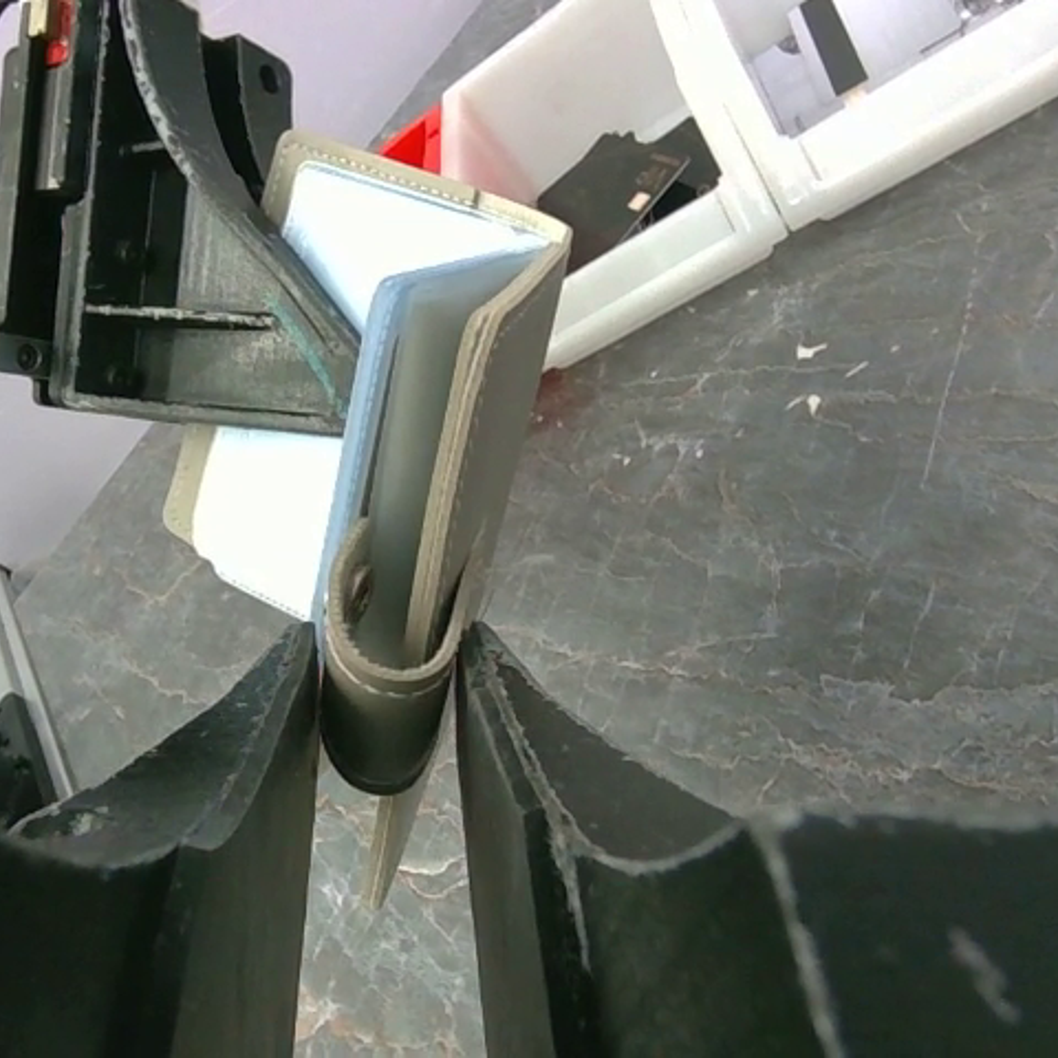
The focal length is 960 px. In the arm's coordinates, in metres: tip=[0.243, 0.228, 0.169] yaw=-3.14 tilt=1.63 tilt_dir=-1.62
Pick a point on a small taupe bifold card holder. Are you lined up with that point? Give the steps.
Small taupe bifold card holder: pixel (344, 527)
Where the gripper would land, going straight down: (788, 940)
Error right in the image ≈ 0.011 m, after correcting for the viewing angle (in raw pixels, the point is left of the landing spot)
Error up in the image ≈ 0.002 m
Image right, in the arm's axes = (cos(yaw), sin(yaw)) = (cos(-3.14), sin(-3.14)) = (-1.000, -0.002)
Image up, in the arm's axes = (-sin(yaw), cos(yaw)) = (0.002, -1.000)
Move = error right × image right + error up × image up = 0.011 × (-1.000, -0.002) + 0.002 × (0.002, -1.000) = (-0.011, -0.002) m
New position = tip + move = (0.243, 0.228) + (-0.011, -0.002) = (0.232, 0.226) m
Length of the move = √((-0.011)² + (-0.002)²) = 0.011 m
Lined up (within 0.02 m)? 0.011 < 0.02, so yes
